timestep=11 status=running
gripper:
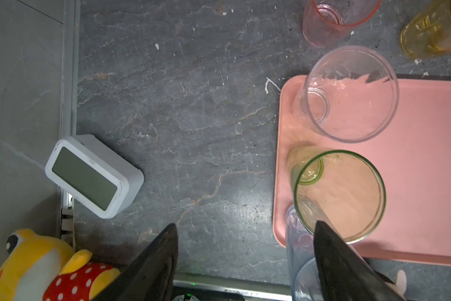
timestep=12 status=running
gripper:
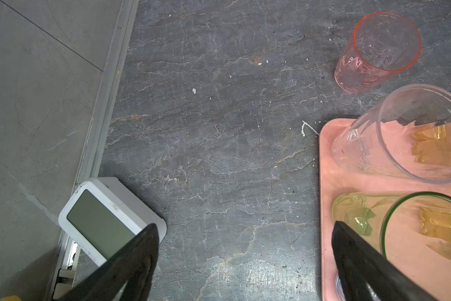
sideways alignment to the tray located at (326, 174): right 12.9 cm
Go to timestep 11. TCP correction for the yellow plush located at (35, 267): left 31.7 cm / down 21.1 cm
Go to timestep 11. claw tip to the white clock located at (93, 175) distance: 30.9 cm
